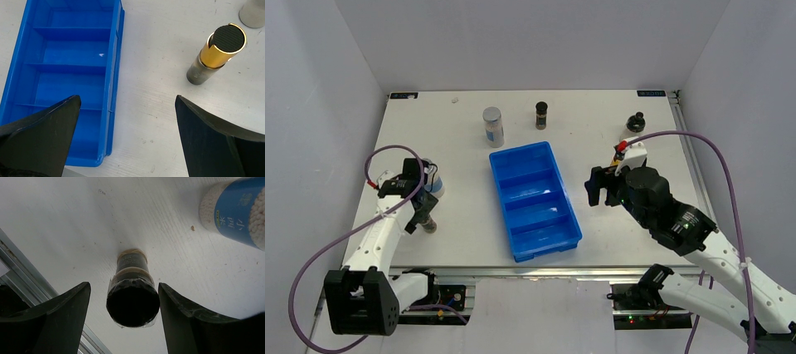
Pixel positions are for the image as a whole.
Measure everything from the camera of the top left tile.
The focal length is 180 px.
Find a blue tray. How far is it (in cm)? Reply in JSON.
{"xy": [112, 59], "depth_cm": 32.5}
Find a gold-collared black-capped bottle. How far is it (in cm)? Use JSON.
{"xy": [216, 54], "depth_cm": 23.3}
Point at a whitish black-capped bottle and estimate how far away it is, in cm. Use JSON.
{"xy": [262, 2], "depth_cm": 34.1}
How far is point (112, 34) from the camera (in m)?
0.34
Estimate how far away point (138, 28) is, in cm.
42.8
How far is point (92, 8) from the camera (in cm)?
43.5
